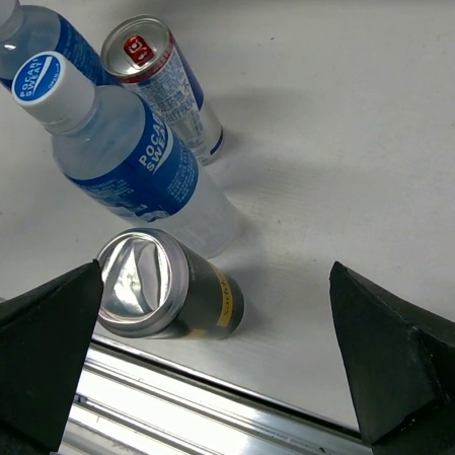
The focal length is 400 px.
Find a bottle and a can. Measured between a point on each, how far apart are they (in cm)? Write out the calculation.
Bottle: pixel (117, 150), depth ~ 20.0 cm
Can: pixel (142, 56), depth ~ 26.4 cm
Offset in the image plane ~ 7.6 cm
Depth offset = 26.4 - 20.0 = 6.4 cm
Straight-line distance = sqrt(offset in the image plane**2 + depth offset**2) = sqrt(7.6**2 + 6.4**2) = 9.9 cm
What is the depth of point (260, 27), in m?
0.412
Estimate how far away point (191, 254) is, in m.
0.214
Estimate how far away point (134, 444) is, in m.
0.318
